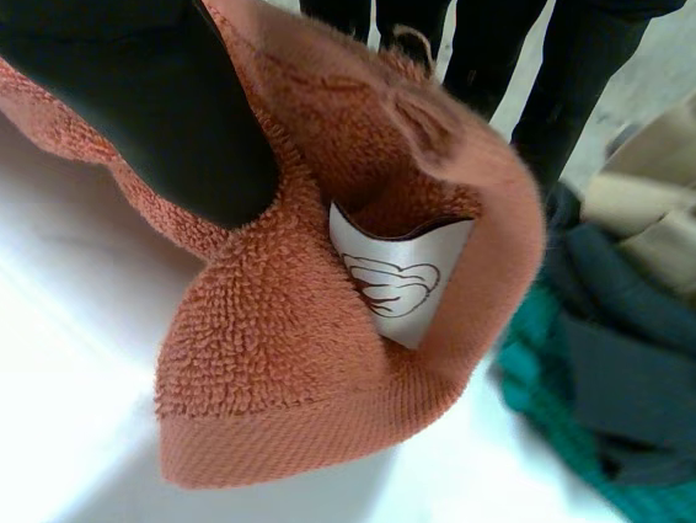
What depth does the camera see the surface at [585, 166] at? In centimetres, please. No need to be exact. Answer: I'd estimate 58 cm.
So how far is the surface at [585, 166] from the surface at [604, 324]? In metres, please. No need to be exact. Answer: It comes to 0.42 m.
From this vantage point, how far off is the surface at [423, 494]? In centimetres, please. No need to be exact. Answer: Close to 20 cm.
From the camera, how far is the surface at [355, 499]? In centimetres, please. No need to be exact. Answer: The depth is 18 cm.
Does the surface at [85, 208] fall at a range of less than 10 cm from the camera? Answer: nope
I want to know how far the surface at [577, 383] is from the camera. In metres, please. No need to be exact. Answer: It's 0.22 m away.
